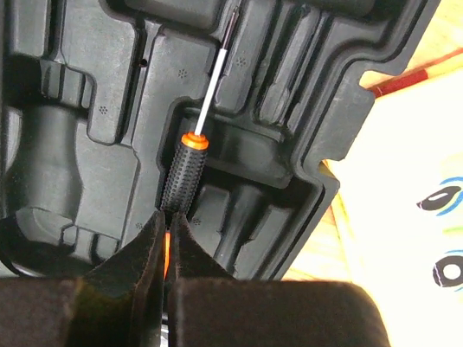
1. In which direction, left or right, would the tool case at (58, 84) travel across the frame if it were brought toward the middle?
a: right b: left
a
2. If this picture were projected onto a screen, which side would the tool case at (58, 84) be on for the audience in front: right or left?
a: right b: left
b
